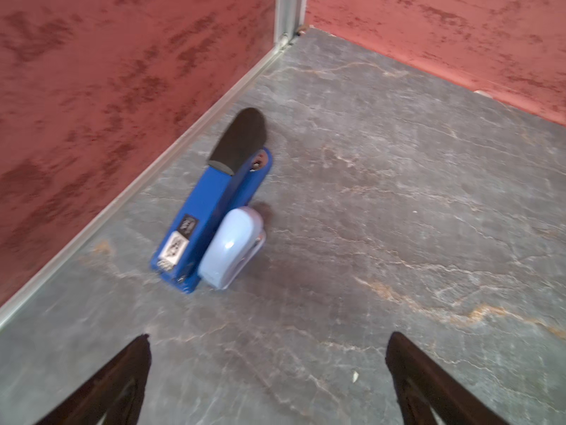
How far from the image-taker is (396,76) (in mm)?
339

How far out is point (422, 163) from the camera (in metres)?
0.272

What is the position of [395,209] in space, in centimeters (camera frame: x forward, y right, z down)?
(24.2, 11.0, -0.3)

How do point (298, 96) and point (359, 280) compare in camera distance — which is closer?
point (359, 280)

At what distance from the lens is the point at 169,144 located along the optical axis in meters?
0.309

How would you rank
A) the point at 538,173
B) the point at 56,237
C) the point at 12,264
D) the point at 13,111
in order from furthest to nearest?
the point at 538,173 → the point at 56,237 → the point at 12,264 → the point at 13,111

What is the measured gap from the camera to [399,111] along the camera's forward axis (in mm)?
307

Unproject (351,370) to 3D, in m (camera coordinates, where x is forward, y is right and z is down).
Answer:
(0.178, 0.049, 0.107)

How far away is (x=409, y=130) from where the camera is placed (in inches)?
11.57

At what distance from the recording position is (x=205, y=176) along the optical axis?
183mm

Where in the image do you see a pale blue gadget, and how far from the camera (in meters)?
(231, 250), 0.171 meters

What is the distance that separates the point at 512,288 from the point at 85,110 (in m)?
0.397

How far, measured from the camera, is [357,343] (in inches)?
7.33

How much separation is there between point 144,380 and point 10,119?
0.656 feet

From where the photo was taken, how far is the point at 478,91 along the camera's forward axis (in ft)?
1.126

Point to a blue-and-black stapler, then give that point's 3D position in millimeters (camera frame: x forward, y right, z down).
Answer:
(211, 217), at (176, -54, 3)

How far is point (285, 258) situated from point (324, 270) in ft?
0.115

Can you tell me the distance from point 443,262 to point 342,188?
4.23 inches

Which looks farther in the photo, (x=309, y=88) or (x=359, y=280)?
(x=309, y=88)
